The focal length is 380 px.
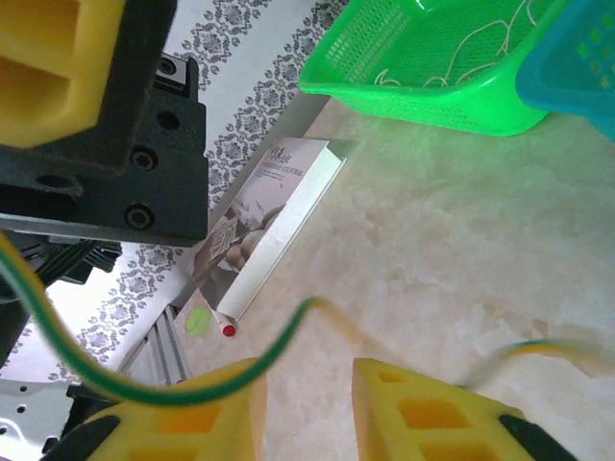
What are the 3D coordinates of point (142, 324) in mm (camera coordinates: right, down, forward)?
(-307, 167, 699)

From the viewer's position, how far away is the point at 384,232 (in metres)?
0.40

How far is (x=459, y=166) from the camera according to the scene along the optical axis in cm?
37.0

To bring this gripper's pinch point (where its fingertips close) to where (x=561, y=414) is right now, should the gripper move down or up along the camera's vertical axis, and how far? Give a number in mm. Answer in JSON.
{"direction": "down", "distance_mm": 68}

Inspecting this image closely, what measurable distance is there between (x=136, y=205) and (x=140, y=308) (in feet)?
2.21

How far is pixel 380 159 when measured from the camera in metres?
0.47

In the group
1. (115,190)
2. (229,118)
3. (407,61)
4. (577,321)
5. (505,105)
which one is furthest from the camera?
(229,118)

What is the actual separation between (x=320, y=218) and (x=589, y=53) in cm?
32.3

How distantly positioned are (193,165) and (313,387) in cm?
30.7

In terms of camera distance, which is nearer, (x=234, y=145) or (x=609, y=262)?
(x=609, y=262)

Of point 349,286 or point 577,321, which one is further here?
point 349,286

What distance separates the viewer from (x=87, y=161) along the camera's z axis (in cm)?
6.2

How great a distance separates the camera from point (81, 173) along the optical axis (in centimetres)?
6.5

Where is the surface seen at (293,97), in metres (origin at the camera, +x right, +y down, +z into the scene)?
(-0.027, -0.258, 0.710)

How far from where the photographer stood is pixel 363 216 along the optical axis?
436mm

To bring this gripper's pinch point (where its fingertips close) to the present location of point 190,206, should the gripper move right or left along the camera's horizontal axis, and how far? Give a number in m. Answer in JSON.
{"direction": "left", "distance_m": 0.030}

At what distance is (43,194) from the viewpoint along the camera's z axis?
0.08 m

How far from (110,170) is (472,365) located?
0.27 meters

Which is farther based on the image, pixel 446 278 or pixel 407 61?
pixel 407 61

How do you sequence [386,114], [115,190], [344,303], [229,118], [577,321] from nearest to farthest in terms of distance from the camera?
[115,190] → [577,321] → [344,303] → [386,114] → [229,118]

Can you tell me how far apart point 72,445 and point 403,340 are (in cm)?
28.9

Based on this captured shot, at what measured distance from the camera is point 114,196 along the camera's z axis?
0.09 metres

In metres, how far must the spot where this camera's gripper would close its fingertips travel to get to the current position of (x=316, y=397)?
0.28

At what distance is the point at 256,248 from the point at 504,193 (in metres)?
0.30

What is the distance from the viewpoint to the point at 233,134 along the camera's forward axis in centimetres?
67.9

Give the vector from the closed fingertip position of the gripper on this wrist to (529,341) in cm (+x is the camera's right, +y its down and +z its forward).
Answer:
(14.6, 3.5, 15.3)

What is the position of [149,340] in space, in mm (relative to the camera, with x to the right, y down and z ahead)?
(-288, 193, 683)
